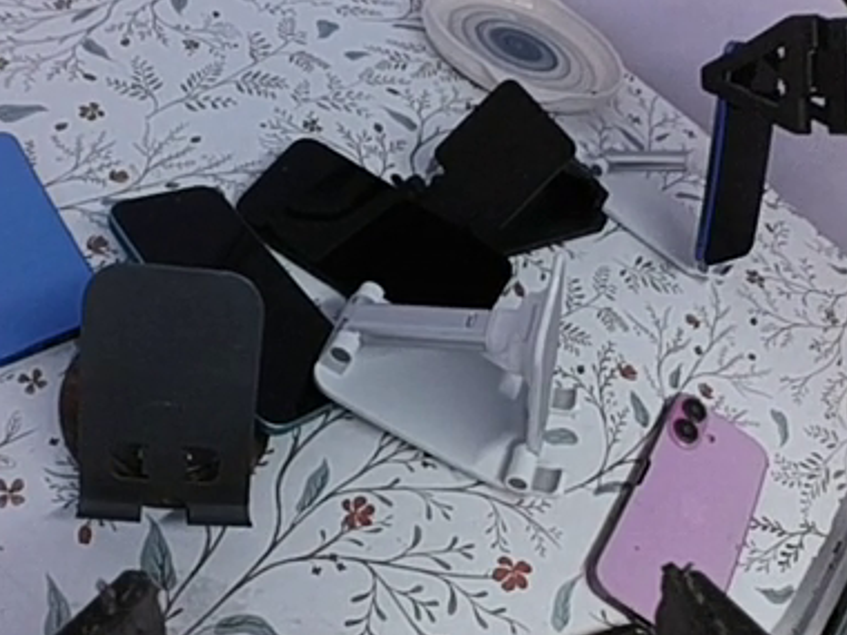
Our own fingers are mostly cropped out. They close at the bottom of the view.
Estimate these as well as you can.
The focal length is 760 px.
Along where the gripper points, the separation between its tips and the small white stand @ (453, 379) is 24 cm.
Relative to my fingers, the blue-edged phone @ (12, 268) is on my left.
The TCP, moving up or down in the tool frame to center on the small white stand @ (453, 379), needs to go 14 cm down.
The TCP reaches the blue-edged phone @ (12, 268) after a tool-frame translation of 19 cm left, 7 cm down and 23 cm forward.
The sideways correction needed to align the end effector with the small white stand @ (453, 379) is 2 cm right.
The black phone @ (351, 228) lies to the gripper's left.
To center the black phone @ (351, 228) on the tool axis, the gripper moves 3 cm left and 9 cm down.
